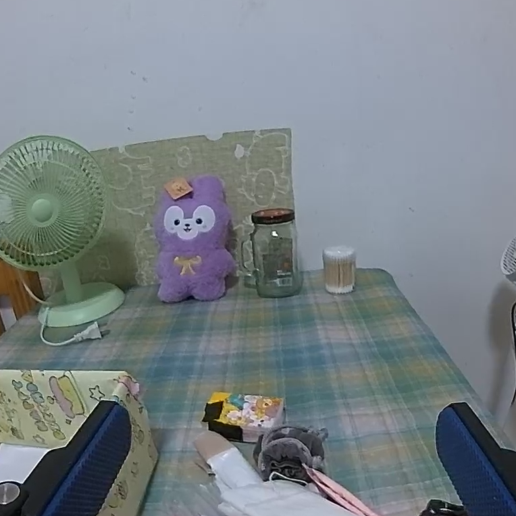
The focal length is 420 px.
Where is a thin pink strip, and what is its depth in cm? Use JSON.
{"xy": [351, 501], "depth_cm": 26.8}
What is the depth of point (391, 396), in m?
0.438
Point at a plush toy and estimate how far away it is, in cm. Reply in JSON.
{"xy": [192, 240], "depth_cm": 70.8}
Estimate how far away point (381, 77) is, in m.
0.705
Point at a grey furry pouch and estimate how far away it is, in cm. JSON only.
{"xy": [287, 450], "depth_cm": 31.7}
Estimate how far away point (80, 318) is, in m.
0.679
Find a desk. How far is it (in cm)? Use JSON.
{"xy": [341, 342], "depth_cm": 55.9}
